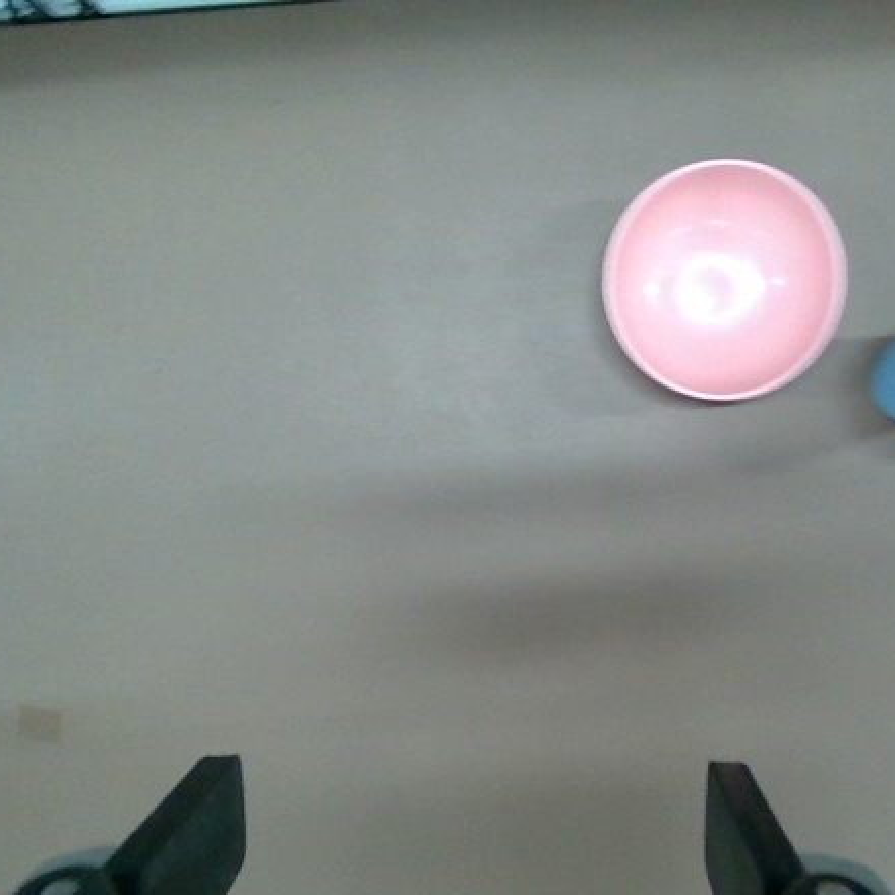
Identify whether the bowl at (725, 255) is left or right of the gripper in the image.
The answer is right.
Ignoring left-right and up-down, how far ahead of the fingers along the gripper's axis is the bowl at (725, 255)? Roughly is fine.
Approximately 34 cm.
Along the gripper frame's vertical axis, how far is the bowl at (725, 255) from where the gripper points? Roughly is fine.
It's 17 cm up.
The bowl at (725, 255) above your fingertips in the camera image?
Yes.
